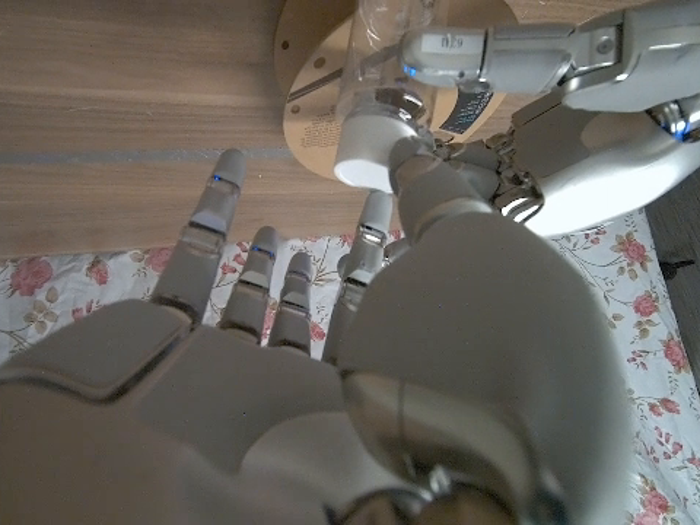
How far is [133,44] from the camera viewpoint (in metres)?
0.25

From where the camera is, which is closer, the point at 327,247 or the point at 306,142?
the point at 306,142

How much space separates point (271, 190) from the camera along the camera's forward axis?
476mm

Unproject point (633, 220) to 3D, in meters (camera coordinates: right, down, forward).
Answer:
(0.744, -0.099, 0.932)

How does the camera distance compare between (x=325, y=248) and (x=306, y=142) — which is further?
(x=325, y=248)

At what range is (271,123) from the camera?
0.36 meters

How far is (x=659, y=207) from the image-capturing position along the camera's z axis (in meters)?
1.72

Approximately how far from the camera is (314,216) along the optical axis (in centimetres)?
58.3

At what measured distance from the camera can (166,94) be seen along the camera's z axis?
0.29 meters

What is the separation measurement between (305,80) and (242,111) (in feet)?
0.41

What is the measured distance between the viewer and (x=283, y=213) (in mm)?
547

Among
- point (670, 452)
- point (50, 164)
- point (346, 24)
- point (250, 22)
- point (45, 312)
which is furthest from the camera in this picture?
point (670, 452)

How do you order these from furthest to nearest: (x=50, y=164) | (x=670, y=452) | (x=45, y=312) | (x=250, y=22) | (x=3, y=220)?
1. (x=670, y=452)
2. (x=45, y=312)
3. (x=3, y=220)
4. (x=50, y=164)
5. (x=250, y=22)

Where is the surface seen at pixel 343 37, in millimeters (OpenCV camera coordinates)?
(-5, -133, 212)

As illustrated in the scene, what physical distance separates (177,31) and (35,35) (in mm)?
99

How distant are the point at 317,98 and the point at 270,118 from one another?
0.12 meters

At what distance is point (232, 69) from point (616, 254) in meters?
1.01

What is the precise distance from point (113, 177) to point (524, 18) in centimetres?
46.0

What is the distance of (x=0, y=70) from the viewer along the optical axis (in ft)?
0.78

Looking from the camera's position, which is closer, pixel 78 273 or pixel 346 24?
pixel 346 24

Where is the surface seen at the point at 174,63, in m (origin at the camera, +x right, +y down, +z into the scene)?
(-0.150, -0.156, 0.268)

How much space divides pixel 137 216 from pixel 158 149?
15.7cm

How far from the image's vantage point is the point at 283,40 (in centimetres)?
27.0
